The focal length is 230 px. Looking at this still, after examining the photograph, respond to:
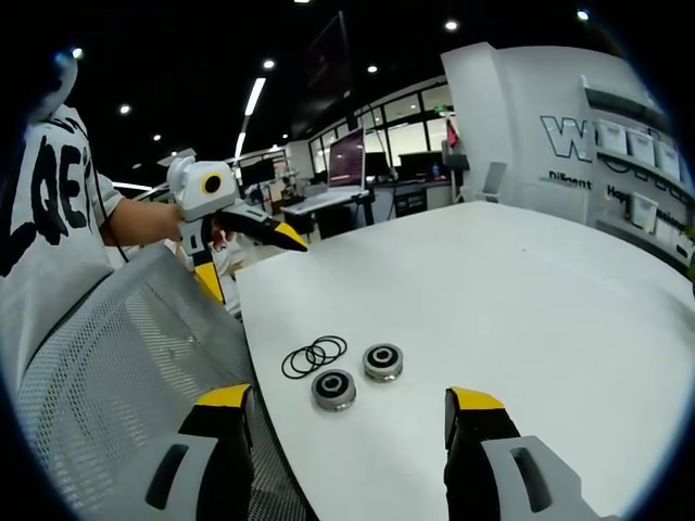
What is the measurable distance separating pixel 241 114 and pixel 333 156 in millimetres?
3315

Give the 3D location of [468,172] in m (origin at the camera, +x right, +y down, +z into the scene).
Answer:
(1.241, -1.091, 2.021)

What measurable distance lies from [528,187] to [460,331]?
6.601ft

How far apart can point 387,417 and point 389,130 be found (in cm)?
423.3

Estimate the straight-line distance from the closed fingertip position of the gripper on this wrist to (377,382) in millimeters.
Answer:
103

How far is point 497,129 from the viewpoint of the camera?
4.919 ft

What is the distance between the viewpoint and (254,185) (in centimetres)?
303.5

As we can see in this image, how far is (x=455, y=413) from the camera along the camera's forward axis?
75 millimetres

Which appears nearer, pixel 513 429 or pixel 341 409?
pixel 513 429

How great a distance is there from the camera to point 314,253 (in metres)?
0.59

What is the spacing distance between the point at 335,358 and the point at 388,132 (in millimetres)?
4179

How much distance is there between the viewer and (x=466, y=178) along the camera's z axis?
6.826 ft

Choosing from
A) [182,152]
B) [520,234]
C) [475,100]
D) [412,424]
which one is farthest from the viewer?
[182,152]

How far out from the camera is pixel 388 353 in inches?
8.84

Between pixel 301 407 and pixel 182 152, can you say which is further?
pixel 182 152

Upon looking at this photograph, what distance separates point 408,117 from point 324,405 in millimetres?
3943

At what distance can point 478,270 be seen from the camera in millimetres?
380

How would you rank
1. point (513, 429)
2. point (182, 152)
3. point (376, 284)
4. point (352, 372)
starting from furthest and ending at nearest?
point (182, 152) > point (376, 284) > point (352, 372) > point (513, 429)

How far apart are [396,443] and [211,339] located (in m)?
0.25

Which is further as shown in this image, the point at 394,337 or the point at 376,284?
the point at 376,284

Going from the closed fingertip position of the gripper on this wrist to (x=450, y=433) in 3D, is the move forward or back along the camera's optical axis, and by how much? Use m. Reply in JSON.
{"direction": "back", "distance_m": 0.052}

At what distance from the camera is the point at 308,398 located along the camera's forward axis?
0.21 m

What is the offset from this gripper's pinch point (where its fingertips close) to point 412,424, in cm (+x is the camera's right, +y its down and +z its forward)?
(4.9, 6.8, 3.9)

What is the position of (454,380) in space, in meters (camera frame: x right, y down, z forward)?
(0.104, 0.106, 0.197)

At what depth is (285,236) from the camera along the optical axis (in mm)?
272

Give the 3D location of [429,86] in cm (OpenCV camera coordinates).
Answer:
(115.5, -278.3, 237.5)

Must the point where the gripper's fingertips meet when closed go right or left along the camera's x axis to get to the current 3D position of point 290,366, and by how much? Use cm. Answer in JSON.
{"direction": "left", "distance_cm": 7.6}
